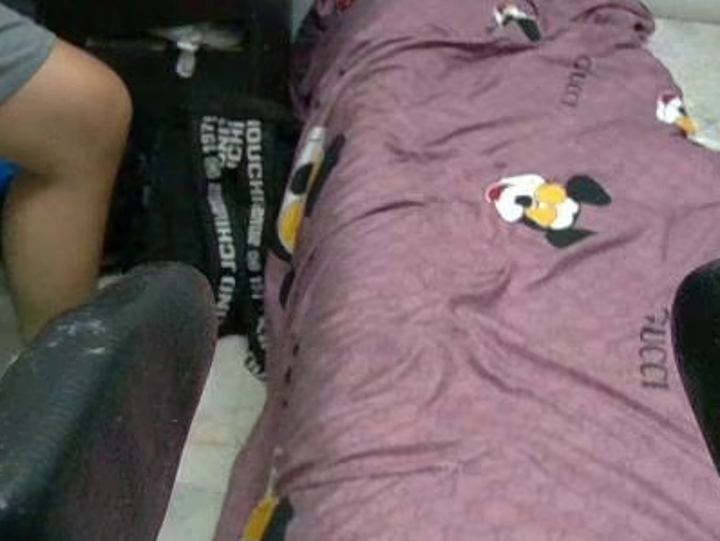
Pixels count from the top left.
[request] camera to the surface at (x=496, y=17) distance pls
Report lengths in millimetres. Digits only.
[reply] 1055
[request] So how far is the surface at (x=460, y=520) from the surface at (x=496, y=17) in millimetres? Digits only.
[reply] 799
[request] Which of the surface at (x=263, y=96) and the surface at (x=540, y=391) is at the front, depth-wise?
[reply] surface at (x=540, y=391)
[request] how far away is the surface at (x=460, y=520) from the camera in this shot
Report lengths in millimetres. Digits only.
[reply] 474
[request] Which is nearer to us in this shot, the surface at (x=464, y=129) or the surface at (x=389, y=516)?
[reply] surface at (x=389, y=516)
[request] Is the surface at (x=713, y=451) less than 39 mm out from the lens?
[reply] no
